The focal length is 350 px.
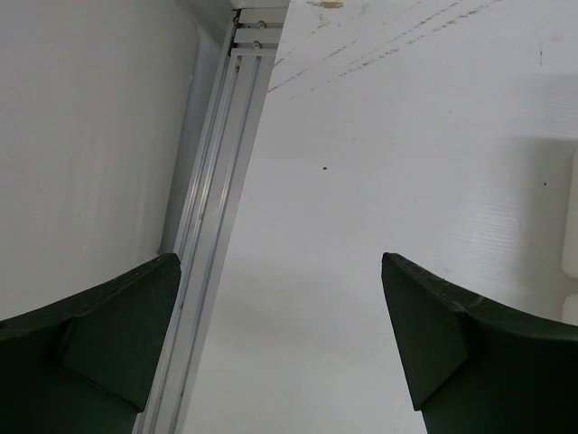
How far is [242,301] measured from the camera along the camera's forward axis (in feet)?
1.390

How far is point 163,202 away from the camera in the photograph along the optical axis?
0.518m

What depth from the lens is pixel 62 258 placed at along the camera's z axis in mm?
378

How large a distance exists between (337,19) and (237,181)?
0.773ft

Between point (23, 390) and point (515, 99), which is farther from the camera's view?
point (515, 99)

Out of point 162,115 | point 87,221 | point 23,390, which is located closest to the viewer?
point 23,390

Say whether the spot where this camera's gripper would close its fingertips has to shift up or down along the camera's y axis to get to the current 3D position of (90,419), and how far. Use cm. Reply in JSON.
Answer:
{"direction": "down", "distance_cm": 3.2}

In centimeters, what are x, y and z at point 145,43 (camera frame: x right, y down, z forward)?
(-17.8, -21.7, 42.7)

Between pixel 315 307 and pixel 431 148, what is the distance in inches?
8.39

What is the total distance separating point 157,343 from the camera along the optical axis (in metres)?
0.126

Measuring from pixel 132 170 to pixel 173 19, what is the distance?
0.206 metres

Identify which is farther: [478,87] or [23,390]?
[478,87]

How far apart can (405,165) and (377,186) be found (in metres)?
0.036

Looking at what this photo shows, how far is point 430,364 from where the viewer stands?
0.097m

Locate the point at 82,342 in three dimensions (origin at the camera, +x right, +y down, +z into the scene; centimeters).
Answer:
(-4.9, 2.8, 8.2)

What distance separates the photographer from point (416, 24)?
398mm

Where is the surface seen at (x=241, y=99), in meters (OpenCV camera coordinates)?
(-0.068, -0.166, 0.481)

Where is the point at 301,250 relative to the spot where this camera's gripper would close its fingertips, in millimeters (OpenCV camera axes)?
(17, 16, 259)

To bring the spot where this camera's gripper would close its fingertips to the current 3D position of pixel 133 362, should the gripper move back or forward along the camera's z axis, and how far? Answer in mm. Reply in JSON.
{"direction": "back", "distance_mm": 42}

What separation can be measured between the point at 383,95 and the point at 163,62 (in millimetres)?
287

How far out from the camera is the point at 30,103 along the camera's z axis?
31.7cm

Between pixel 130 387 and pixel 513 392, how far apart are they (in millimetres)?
100

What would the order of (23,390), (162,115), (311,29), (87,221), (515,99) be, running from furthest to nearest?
(162,115) → (311,29) → (87,221) → (515,99) → (23,390)

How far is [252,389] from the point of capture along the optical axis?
40.5cm

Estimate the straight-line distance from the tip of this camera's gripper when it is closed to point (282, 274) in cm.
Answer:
26.6

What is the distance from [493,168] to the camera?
0.354 metres
